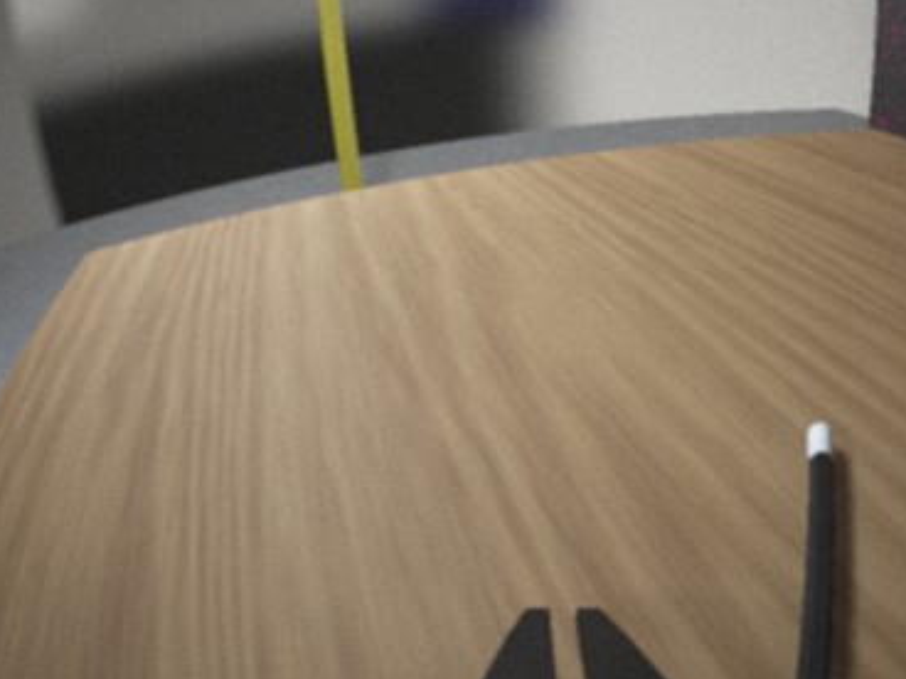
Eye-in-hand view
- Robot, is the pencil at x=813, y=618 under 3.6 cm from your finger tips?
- No.
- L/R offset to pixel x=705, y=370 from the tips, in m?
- 0.058 m right.
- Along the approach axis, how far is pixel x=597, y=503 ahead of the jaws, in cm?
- Roughly 4.5 cm.
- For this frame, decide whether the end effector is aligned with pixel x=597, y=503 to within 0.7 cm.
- No.
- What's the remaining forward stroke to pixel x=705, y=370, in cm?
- Roughly 10.0 cm.
